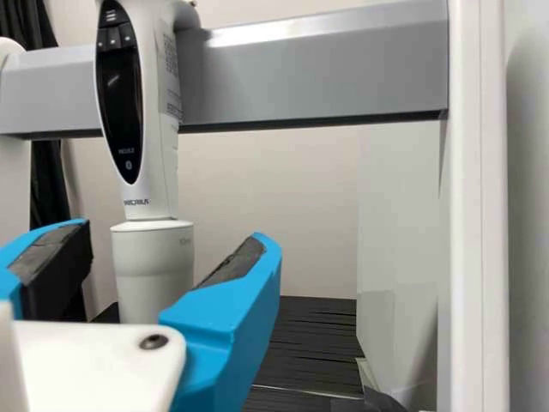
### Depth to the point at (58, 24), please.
About 82.7 cm

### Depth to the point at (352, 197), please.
About 68.8 cm

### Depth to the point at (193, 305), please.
About 7.8 cm

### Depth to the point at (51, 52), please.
About 21.7 cm

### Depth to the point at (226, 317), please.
About 7.4 cm

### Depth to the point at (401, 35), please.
About 16.1 cm

